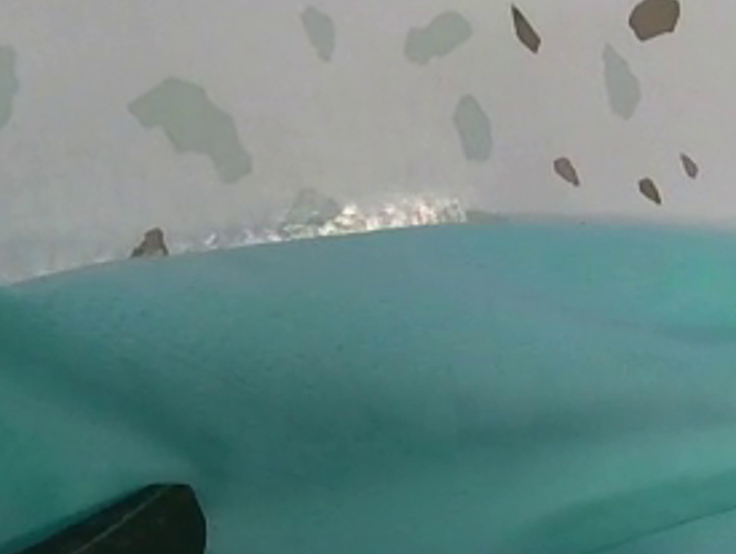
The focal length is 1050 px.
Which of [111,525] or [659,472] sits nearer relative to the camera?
[111,525]

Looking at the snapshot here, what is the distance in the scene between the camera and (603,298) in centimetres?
18.8

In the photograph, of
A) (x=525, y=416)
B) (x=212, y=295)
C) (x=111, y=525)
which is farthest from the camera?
(x=525, y=416)

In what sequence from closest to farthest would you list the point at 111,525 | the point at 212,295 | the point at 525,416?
the point at 111,525 < the point at 212,295 < the point at 525,416

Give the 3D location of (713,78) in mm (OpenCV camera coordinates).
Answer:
(71, -41, 209)

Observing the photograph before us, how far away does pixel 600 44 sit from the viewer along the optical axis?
0.198m

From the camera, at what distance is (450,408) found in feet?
0.557

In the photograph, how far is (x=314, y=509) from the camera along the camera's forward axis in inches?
6.40

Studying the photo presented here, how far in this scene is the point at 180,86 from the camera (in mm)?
166

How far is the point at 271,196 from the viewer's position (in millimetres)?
169

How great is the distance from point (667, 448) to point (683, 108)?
0.069m

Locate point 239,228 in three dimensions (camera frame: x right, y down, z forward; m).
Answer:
(-0.019, -0.007, 0.167)

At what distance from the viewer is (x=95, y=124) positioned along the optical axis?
161mm

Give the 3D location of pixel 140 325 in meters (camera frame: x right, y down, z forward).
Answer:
(-0.030, 0.007, 0.151)

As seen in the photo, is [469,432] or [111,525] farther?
[469,432]

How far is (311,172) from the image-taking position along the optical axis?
0.566 ft

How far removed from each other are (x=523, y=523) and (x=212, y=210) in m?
0.072

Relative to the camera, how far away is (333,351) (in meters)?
0.161

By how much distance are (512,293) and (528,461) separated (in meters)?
0.029

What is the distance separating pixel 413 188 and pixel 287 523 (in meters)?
0.059

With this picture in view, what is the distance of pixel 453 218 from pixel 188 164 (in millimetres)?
45

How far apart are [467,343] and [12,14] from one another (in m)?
0.082

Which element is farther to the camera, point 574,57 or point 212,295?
point 574,57
